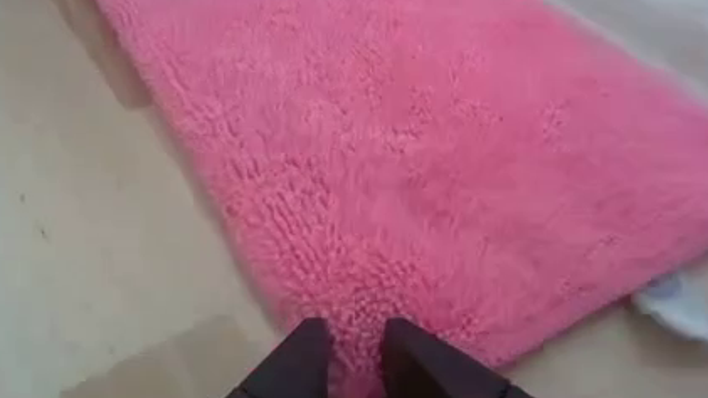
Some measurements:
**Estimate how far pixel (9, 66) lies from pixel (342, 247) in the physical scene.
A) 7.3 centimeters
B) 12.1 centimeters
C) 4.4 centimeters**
B

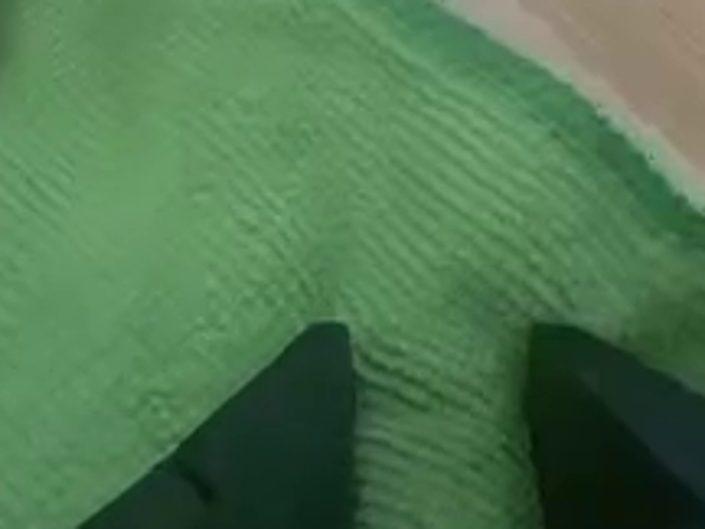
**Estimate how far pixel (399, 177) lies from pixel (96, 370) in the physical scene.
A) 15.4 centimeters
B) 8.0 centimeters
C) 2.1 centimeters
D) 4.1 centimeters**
D

